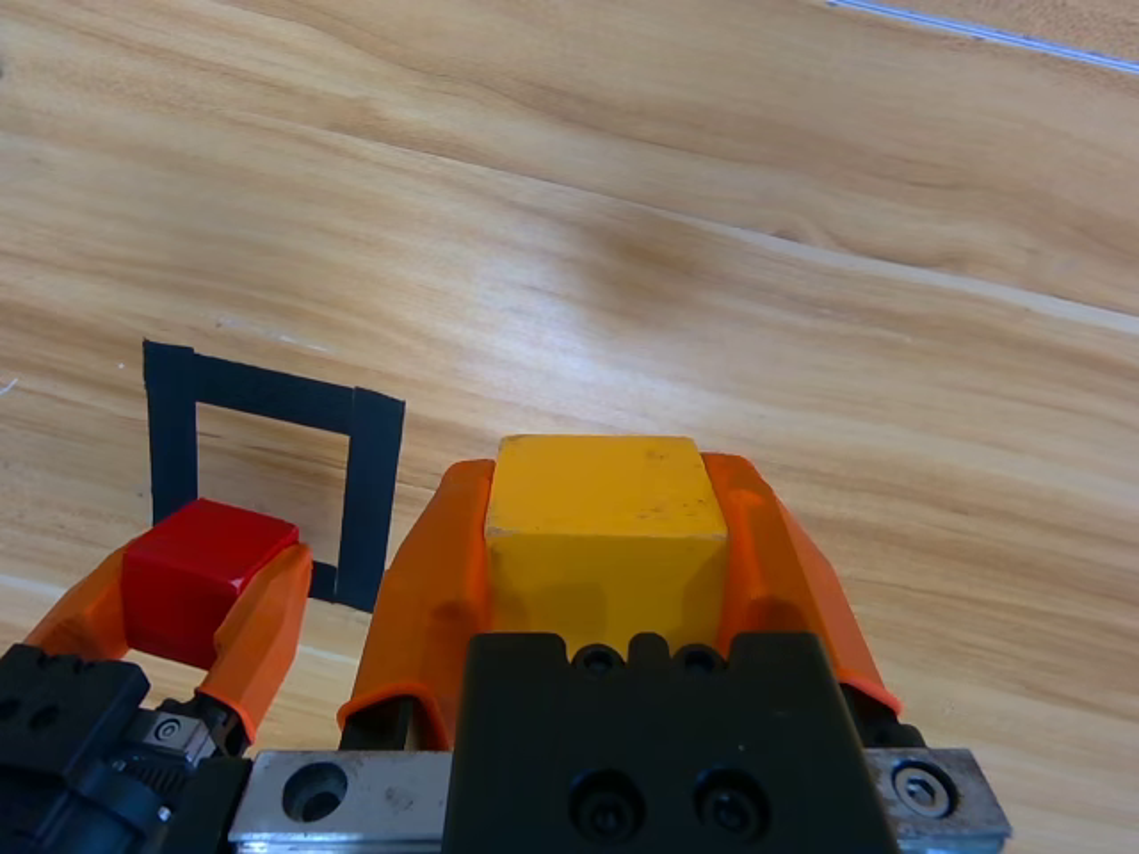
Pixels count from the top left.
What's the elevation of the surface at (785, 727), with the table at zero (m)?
0.185 metres
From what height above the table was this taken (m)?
0.238 metres
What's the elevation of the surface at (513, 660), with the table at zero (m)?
0.179 metres
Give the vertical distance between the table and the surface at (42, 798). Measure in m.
0.136 metres
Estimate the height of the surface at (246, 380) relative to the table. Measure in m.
0.000 metres
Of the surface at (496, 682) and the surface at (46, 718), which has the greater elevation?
The surface at (496, 682)
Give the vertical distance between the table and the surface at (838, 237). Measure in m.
0.000 metres
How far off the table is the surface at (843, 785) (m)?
0.191 metres
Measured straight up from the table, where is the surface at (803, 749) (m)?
0.187 metres
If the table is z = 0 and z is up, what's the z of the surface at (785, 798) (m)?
0.192 metres
